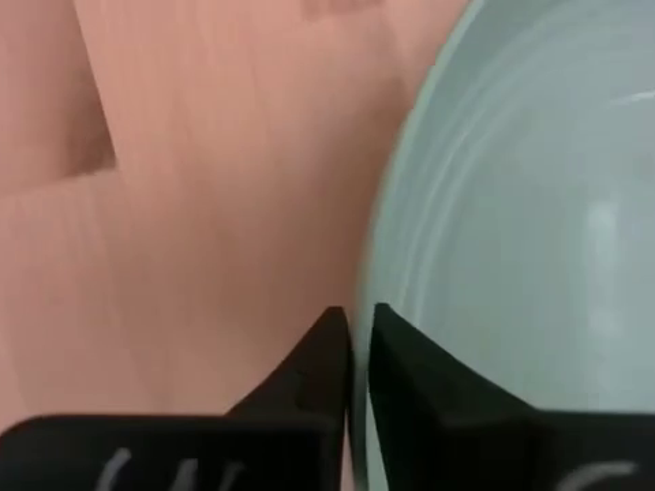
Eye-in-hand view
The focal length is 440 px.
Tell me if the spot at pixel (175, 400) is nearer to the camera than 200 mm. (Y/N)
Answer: Y
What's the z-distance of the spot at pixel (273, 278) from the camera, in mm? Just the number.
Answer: 140
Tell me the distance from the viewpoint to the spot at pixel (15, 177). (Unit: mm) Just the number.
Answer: 125
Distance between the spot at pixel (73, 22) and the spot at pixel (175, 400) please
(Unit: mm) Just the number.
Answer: 118
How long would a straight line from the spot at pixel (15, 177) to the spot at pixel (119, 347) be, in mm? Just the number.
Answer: 59
